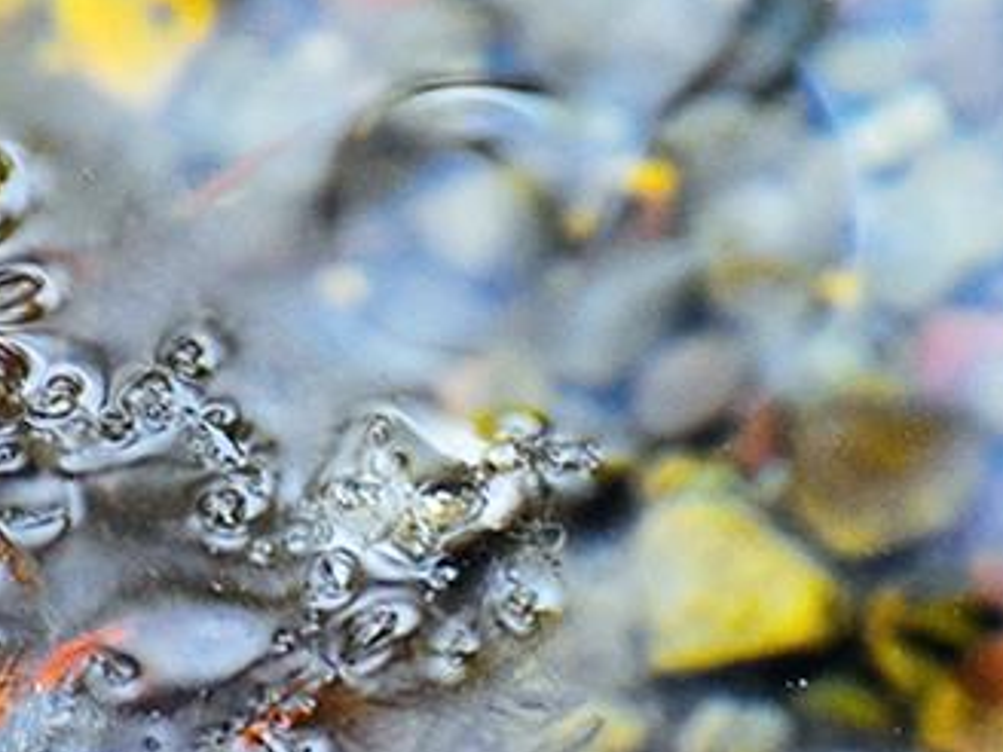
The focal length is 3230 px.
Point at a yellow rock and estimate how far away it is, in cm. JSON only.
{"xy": [729, 585], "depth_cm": 28.6}
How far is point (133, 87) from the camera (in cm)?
28.5
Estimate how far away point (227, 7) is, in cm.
28.4
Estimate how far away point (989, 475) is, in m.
0.28
